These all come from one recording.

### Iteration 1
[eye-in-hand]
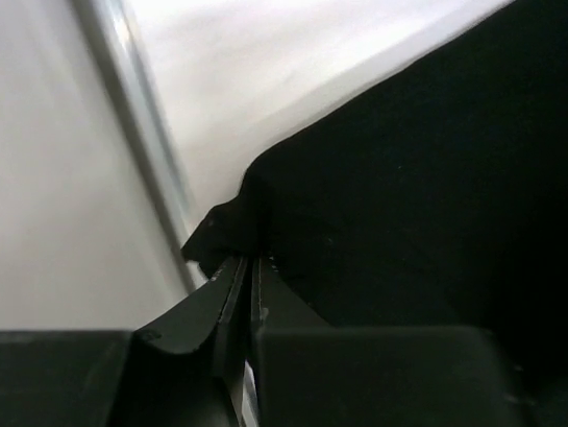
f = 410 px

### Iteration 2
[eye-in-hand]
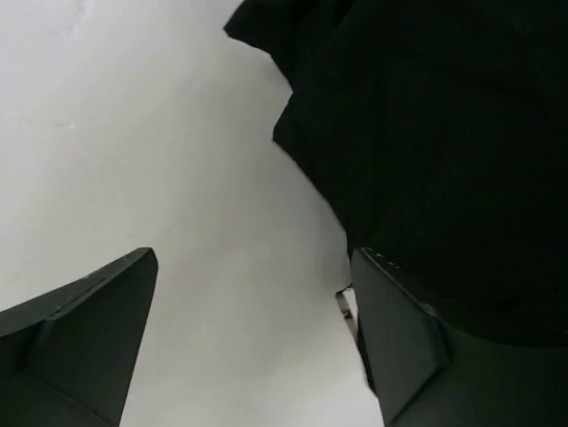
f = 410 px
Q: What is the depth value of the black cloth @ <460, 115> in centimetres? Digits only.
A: 21.6
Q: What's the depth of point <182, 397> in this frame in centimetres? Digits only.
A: 23.1
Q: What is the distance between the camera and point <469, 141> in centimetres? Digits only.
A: 21.6
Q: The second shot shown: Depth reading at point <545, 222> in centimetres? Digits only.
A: 20.7
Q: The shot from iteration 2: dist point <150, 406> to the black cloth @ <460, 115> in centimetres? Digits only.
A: 22.9
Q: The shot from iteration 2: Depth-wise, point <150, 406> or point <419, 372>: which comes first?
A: point <419, 372>
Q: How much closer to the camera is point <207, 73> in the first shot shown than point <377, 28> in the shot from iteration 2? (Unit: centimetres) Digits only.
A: 9.5
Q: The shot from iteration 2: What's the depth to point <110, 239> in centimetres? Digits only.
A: 22.9
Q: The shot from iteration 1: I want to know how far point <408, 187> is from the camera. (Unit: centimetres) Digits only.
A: 15.3
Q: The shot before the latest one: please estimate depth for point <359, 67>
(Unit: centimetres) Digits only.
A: 13.0
